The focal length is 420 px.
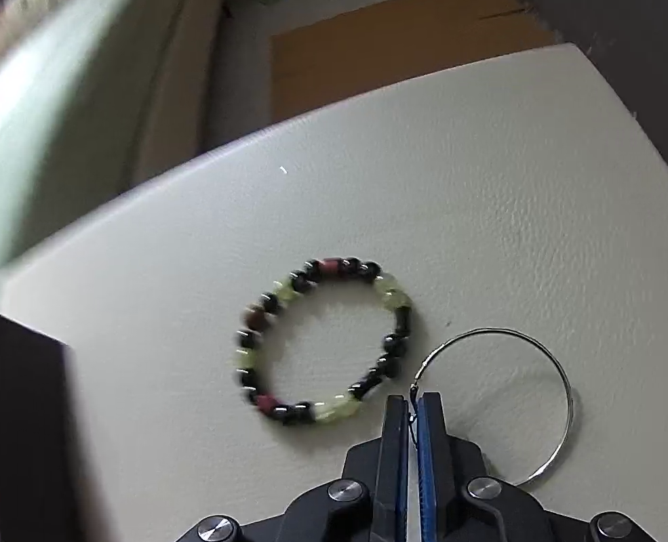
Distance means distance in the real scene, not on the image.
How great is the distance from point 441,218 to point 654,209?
0.283 ft

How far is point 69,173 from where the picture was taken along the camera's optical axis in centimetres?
42.1

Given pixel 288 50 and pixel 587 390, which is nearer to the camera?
pixel 587 390

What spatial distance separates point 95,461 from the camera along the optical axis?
0.570ft

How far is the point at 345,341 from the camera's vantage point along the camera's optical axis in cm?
15.2

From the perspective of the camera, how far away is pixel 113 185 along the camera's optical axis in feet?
1.654

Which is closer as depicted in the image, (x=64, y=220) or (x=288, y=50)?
(x=64, y=220)

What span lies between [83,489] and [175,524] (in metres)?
0.071

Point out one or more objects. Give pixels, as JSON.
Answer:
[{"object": "thin silver hoop", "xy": [563, 377]}, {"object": "black box", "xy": [29, 445]}, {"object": "dark-and-green beaded bracelet", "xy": [327, 341]}]

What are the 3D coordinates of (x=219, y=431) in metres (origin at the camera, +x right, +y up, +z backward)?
(-0.048, -0.063, -0.156)

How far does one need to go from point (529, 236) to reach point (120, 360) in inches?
7.75

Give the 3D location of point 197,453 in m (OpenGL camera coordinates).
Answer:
(-0.059, -0.073, -0.155)

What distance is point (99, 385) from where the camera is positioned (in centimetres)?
19.1

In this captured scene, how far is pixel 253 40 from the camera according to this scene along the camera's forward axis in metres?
1.122

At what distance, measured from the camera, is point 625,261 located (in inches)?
4.83

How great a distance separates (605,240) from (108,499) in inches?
9.73

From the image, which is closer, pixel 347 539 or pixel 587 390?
pixel 347 539

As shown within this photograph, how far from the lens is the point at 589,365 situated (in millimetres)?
115
